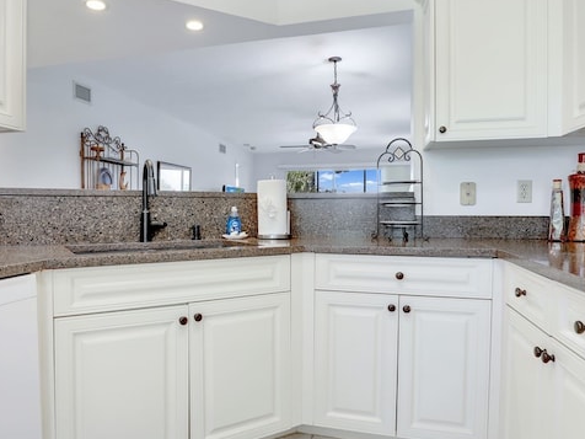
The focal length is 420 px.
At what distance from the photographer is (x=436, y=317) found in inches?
66.1

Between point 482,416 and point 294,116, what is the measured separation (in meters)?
5.22

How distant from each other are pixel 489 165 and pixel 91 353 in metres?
2.00

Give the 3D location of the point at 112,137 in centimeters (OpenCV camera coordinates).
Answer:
(-206, -94, 465)

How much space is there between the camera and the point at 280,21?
2.40 metres

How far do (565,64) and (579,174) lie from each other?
0.51 meters

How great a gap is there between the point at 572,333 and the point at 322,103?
494cm

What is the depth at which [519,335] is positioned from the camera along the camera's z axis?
1.44 m

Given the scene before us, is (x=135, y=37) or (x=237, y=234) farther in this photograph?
(x=135, y=37)

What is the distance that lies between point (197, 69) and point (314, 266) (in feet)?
10.5

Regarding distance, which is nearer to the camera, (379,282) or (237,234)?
(379,282)

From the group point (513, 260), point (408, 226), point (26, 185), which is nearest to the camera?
point (513, 260)

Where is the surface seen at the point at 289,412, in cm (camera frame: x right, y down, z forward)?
(-2, 80, 178)

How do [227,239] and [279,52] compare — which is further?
[279,52]

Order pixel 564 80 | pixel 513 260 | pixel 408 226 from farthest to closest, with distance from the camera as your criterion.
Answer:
pixel 408 226
pixel 564 80
pixel 513 260

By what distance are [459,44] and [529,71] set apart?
0.31m

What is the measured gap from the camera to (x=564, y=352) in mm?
1117

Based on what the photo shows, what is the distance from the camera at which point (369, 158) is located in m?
9.41

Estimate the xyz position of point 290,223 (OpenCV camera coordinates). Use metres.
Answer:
(-0.01, 0.02, 2.26)

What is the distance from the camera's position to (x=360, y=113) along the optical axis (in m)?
6.27

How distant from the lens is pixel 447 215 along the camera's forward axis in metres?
2.23

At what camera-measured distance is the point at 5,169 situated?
10.8 ft

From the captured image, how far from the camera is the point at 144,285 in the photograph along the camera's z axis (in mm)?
1446
